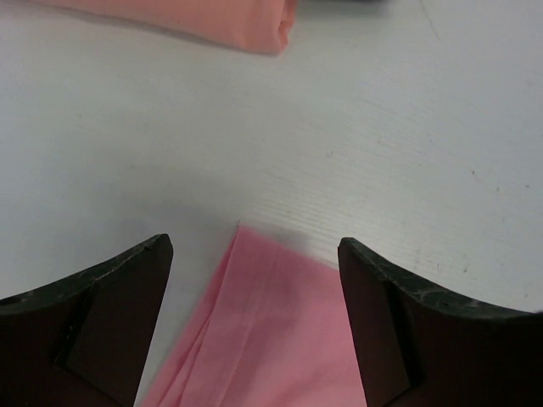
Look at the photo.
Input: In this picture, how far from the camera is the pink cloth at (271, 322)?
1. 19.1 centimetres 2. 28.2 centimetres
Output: 1.
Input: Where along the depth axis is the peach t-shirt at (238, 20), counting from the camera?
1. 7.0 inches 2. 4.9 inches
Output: 1.
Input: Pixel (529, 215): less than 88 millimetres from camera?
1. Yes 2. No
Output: 2.
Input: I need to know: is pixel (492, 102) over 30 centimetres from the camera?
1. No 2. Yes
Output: 1.
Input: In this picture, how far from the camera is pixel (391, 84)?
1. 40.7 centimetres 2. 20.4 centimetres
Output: 2.
